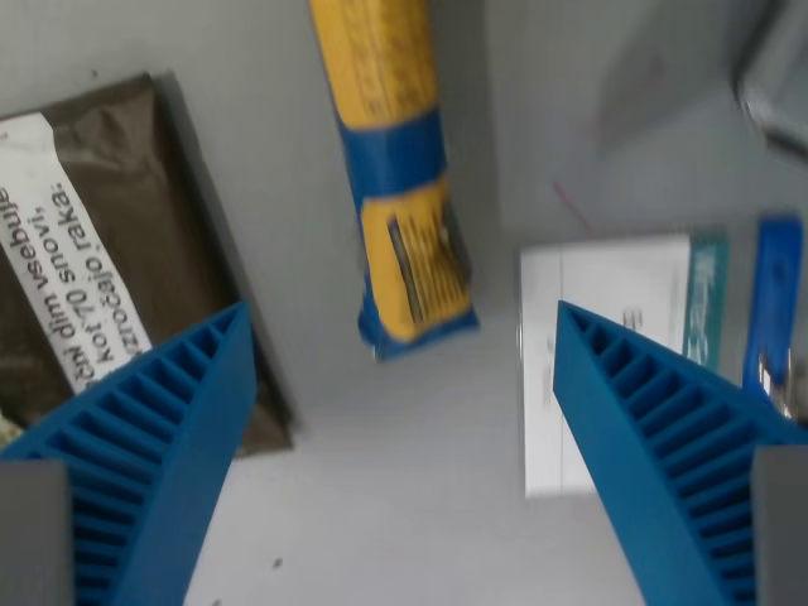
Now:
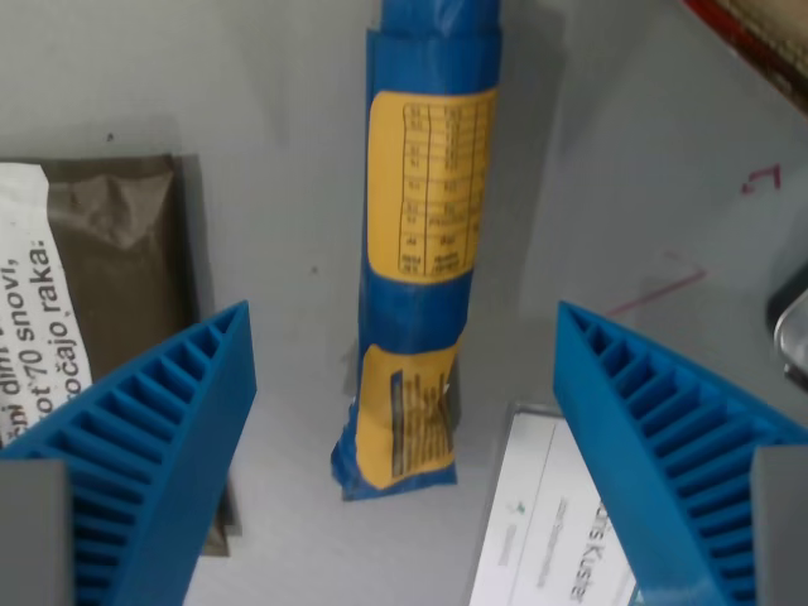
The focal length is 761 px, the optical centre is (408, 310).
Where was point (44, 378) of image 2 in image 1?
[93, 315]
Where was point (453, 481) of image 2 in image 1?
[476, 325]
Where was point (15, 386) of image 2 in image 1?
[70, 329]
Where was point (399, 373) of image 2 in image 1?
[394, 218]
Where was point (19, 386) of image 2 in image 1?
[74, 328]
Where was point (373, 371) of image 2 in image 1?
[371, 225]
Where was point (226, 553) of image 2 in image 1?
[289, 444]
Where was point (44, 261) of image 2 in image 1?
[66, 202]
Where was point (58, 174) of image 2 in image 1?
[58, 117]
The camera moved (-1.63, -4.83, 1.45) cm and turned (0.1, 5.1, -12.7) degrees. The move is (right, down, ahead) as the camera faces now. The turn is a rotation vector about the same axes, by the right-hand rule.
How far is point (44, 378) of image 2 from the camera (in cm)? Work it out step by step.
Same point in image 1: (93, 315)
Lens distortion: small
Corrected for the turn = (93, 315) rotated by (-0.1, -5.1, 12.7) degrees = (18, 237)
Disparity in y = 237 - 378 = -141 px
Pixels from centre = 237 - 310 = -73 px
Depth = (focal length · move down - pixels from centre · move ahead) / disparity = (761 · (-4.83) - (-73) · 1.45) / (-141) = (-3675.63 - (-105.85)) / (-141) = -3569.78 / (-141) = 25.3 cm
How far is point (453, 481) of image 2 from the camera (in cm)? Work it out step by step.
Same point in image 1: (476, 325)
Lens distortion: small
Corrected for the turn = (476, 325) rotated by (-0.1, -5.1, 12.7) degrees = (404, 333)
Disparity in y = 333 - 481 = -148 px
Pixels from centre = 333 - 310 = 23 px
Depth = (focal length · move down - pixels from centre · move ahead) / disparity = (761 · (-4.83) - 23 · 1.45) / (-148) = (-3675.63 - 33.35) / (-148) = -3708.98 / (-148) = 25.1 cm
